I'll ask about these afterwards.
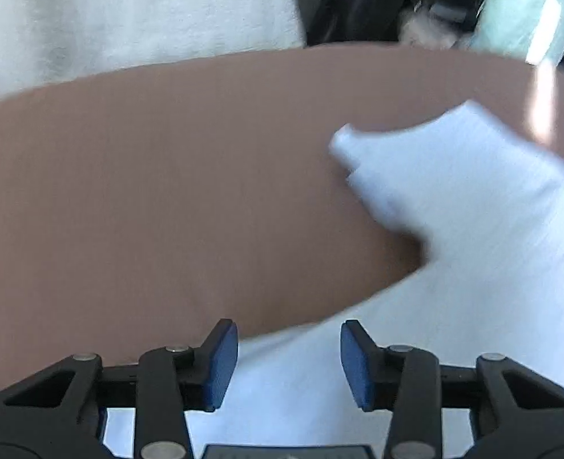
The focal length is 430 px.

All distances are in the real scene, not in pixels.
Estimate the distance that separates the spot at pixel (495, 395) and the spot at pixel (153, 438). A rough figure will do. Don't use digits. seven centimetres
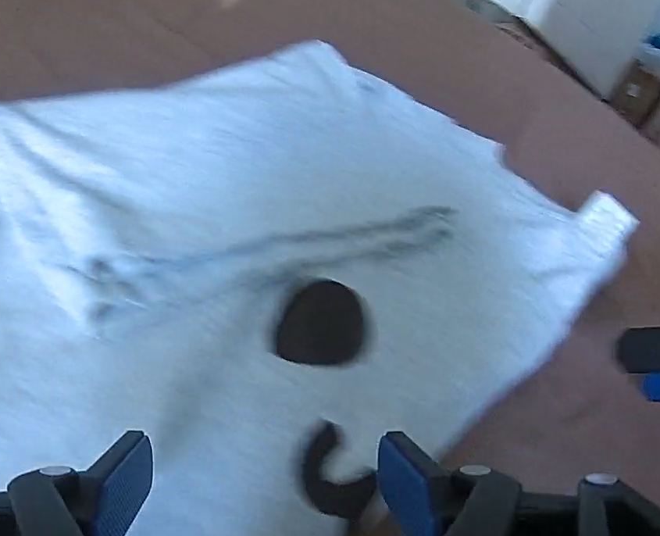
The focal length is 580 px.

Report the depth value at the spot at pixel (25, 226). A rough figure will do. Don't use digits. twenty-one centimetres
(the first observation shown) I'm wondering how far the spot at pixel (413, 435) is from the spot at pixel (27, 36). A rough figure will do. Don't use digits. fifty-seven centimetres
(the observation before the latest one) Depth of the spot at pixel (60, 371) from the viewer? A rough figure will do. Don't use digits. nine centimetres
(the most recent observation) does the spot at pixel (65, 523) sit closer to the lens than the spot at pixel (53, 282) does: yes
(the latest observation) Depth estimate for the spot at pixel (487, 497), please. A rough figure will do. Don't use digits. nine centimetres
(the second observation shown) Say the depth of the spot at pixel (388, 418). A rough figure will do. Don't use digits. twenty-two centimetres
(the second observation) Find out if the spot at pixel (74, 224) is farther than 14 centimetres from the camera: yes
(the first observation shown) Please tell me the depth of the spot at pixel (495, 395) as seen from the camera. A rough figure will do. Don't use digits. eight centimetres
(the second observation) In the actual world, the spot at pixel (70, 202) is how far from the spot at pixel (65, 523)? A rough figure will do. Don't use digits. seventeen centimetres
